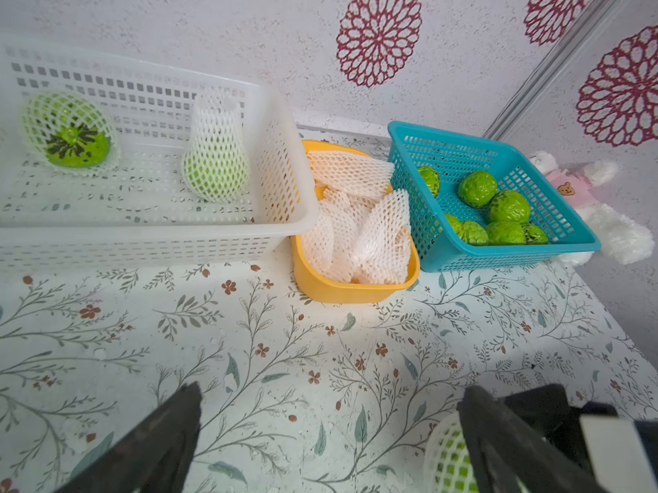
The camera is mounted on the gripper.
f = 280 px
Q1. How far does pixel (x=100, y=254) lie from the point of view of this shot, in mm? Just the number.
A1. 250

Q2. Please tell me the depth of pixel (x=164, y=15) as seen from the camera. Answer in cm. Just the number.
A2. 40.7

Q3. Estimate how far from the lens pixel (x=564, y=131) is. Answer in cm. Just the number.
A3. 63.6

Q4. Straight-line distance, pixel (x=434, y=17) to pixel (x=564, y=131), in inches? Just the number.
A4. 16.1

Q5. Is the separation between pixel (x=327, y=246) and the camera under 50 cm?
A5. Yes.

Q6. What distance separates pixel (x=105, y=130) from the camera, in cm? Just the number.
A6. 32.4

